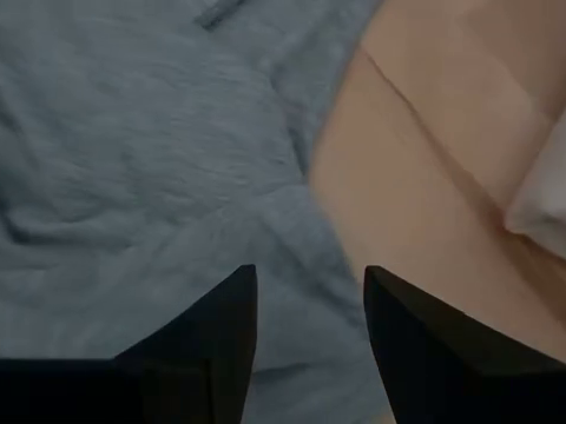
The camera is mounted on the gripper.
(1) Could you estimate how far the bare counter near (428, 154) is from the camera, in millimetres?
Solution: 159 millimeters
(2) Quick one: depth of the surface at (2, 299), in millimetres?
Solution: 162 millimeters
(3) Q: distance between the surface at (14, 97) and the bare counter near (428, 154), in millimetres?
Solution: 193 millimeters
